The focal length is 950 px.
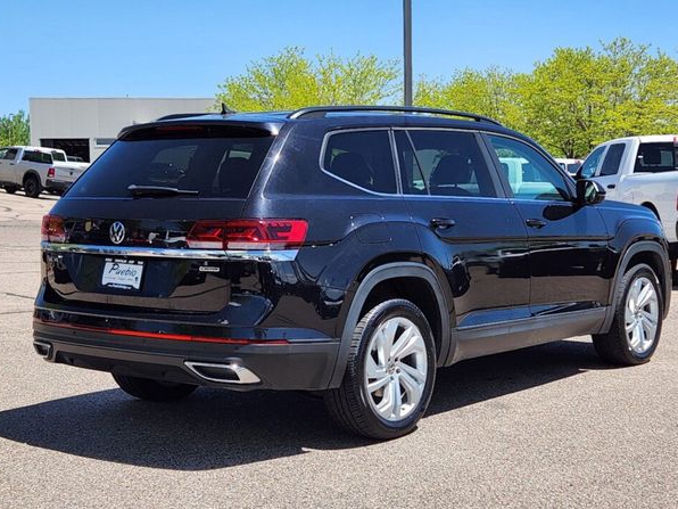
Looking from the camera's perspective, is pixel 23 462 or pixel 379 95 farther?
pixel 379 95

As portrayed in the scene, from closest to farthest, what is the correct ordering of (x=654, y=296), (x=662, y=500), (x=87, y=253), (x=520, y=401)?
(x=662, y=500) < (x=87, y=253) < (x=520, y=401) < (x=654, y=296)

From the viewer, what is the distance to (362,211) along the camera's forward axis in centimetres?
512

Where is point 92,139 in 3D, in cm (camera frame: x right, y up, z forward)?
(-1917, 894, 7412)

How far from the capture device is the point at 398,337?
5362mm

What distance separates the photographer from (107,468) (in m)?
4.74

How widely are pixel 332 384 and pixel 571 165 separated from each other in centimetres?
2897

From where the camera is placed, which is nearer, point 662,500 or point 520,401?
point 662,500

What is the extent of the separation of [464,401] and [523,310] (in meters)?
0.72

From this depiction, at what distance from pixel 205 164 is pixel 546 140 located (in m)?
57.4

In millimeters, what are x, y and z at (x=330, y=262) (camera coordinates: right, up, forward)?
(-44, -41, 4859)

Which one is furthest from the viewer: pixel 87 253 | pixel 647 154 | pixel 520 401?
pixel 647 154

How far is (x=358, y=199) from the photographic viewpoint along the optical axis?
16.9 ft

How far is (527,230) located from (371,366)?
1.75 metres

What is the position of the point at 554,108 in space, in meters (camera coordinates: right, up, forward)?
(13.33, 9.01, 59.10)

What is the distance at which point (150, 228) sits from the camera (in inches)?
193

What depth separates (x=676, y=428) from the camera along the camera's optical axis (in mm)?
5549

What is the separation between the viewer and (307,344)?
188 inches

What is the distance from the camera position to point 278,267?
4670mm

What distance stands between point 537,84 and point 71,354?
189ft

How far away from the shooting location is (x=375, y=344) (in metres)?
5.19

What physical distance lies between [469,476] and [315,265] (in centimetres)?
127

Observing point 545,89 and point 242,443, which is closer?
point 242,443
